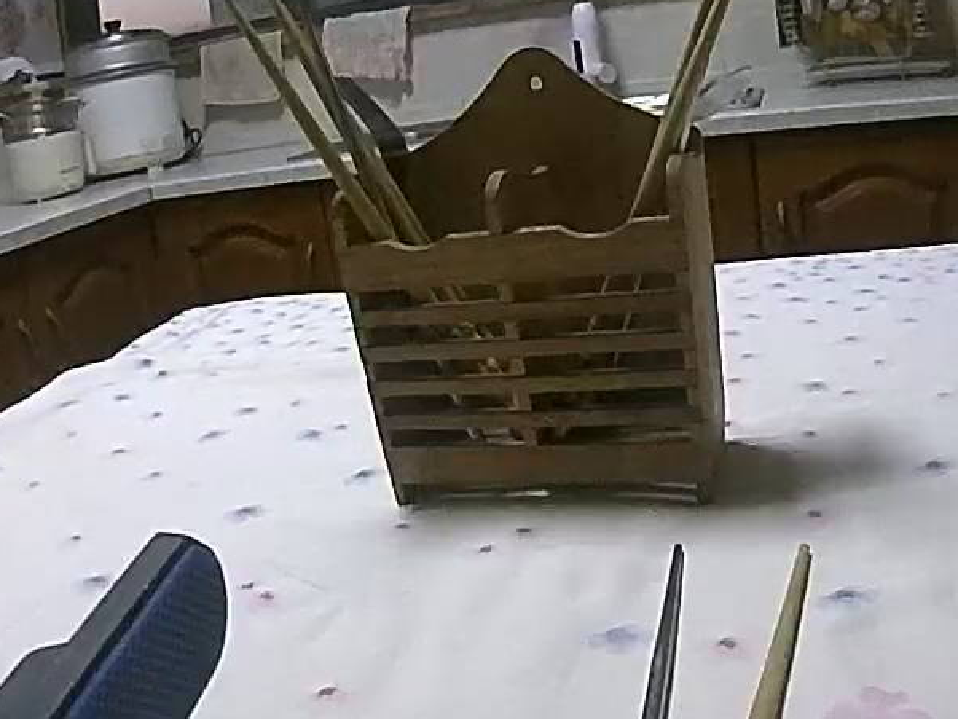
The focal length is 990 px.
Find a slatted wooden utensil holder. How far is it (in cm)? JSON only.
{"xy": [530, 356], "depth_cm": 38.8}
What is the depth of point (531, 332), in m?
0.385
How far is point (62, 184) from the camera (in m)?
1.643
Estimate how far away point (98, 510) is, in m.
0.419
